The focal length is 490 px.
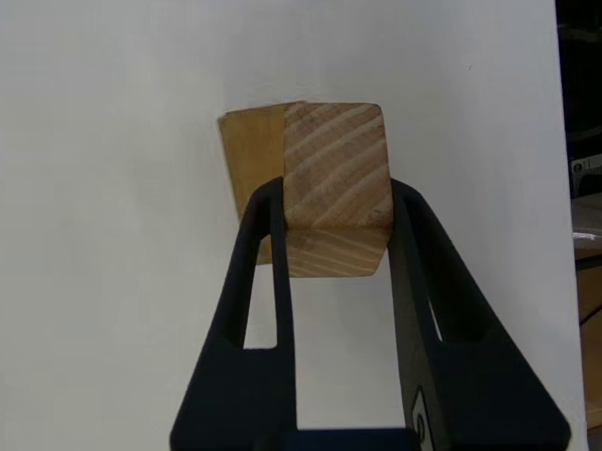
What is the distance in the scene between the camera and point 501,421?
0.067 meters

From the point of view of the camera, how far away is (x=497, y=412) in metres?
0.068

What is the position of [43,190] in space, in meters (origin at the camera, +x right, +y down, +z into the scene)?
(-0.116, -0.016, 0.220)

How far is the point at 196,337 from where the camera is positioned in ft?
0.802

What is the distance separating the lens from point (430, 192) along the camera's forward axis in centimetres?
23.1

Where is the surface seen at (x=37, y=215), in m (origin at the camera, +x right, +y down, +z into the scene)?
(-0.121, -0.005, 0.223)

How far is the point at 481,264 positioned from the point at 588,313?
94.6cm

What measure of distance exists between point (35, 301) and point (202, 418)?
20.1 cm

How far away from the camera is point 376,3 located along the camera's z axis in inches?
8.14

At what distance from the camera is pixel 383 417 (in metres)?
0.264

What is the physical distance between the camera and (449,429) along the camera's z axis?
6.6 cm

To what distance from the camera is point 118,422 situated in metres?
0.256

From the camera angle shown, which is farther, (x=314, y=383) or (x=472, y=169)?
(x=314, y=383)

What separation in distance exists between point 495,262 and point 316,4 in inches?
5.87

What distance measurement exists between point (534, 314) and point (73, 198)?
0.766 feet

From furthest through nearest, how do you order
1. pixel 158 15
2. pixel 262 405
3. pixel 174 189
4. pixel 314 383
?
pixel 314 383 → pixel 174 189 → pixel 158 15 → pixel 262 405

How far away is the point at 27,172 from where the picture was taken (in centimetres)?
21.8

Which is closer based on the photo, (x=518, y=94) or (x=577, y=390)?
(x=518, y=94)

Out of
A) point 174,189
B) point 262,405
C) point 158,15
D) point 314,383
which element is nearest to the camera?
point 262,405

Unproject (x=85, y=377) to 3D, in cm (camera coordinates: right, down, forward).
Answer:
(-10.9, 7.7, 24.8)

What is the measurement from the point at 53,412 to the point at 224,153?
163 millimetres

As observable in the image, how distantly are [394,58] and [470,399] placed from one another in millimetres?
175

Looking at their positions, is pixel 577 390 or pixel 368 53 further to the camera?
pixel 577 390
